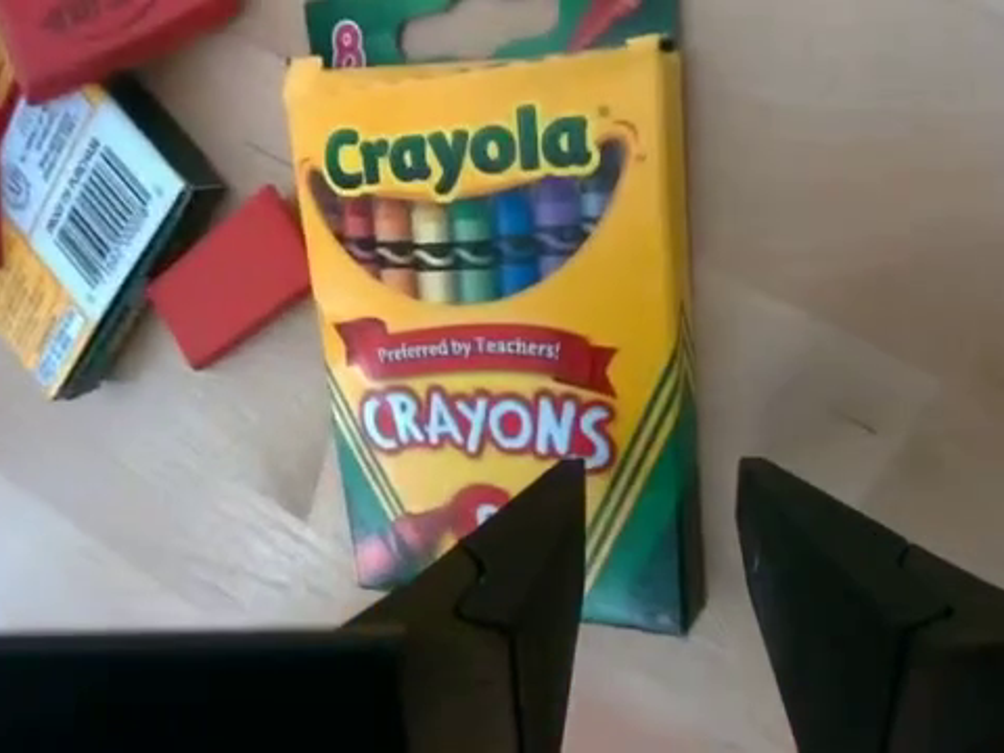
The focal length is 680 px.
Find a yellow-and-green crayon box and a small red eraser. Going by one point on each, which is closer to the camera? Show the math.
Yellow-and-green crayon box: at (490, 170), depth: about 10.5 cm
Small red eraser: at (239, 279), depth: about 13.9 cm
Depths: 10.5 < 13.9
Closer: yellow-and-green crayon box
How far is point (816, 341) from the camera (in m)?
0.110
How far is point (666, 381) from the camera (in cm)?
10.8
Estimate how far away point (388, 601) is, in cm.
6.3
